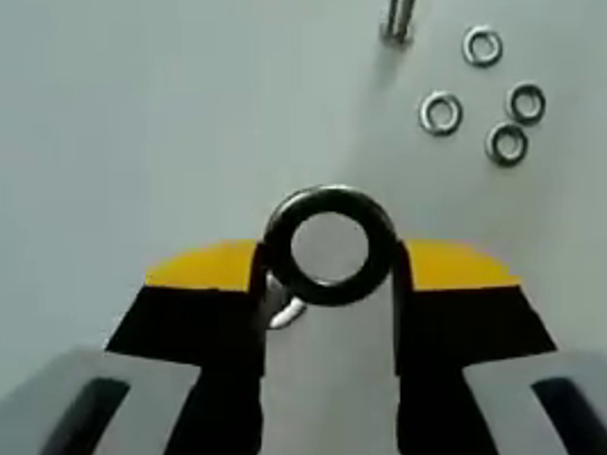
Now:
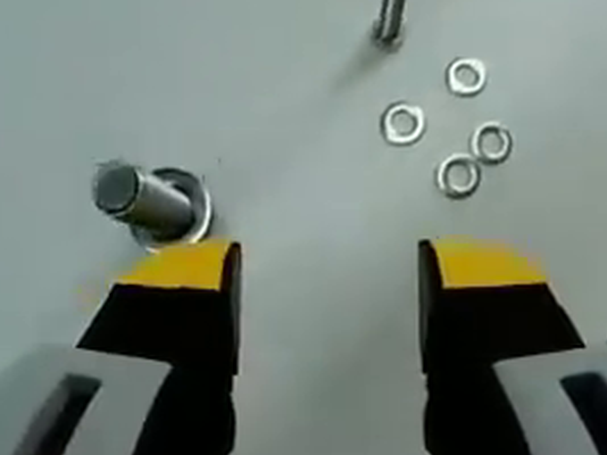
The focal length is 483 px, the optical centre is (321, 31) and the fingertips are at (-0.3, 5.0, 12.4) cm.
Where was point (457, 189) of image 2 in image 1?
[508, 157]
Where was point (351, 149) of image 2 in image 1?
[401, 149]
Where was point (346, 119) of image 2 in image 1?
[387, 123]
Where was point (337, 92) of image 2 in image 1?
[369, 100]
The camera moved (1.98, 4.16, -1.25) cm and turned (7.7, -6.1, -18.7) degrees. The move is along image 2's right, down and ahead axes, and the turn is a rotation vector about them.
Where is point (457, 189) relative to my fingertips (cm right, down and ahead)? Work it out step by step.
Same point in image 1: (508, 157)
Lens distortion: large, but it has little effect on this depth
Corrected for the turn = (508, 157) rotated by (-7.7, 6.1, 18.7) degrees = (514, 305)
Shift in y = 305 - 189 = 116 px
Pixels from centre = 305 - 31 = 274 px
Depth = (focal length * move down - pixels from centre * move ahead) / shift = (483 * 4.16 - 274 * (-1.25)) / 116 = (2009.28 - (-342.5)) / 116 = 2351.78 / 116 = 20.3 cm
Right of the camera ~ 6.1 cm
Down from the camera ~ 7.1 cm
Offset = (right, down, depth) - fingertips = (6.1, 7.1, 20.3) - (-0.3, 5.0, 12.4) = (6.4, 2.1, 7.9) cm
Between the fingers? no
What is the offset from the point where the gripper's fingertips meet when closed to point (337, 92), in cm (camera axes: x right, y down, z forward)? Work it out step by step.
Same point in image 1: (369, 100)
Lens distortion: small
Corrected for the turn = (369, 100) rotated by (-7.7, 6.1, 18.7) degrees = (386, 189)
Shift in y = 189 - 92 = 97 px
Pixels from centre = 189 - 31 = 158 px
Depth = (focal length * move down - pixels from centre * move ahead) / shift = (483 * 4.16 - 158 * (-1.25)) / 97 = (2009.28 - (-197.5)) / 97 = 2206.78 / 97 = 22.8 cm
Right of the camera = (x - centre x) * depth / focal length = (337 - 321) * 22.8 / 483 = 0.8 cm
Down from the camera = (y - centre y) * depth / focal length = (92 - 31) * 22.8 / 483 = 2.9 cm
Offset = (right, down, depth) - fingertips = (0.8, 2.9, 22.8) - (-0.3, 5.0, 12.4) = (1.1, -2.1, 10.4) cm
Between the fingers? no
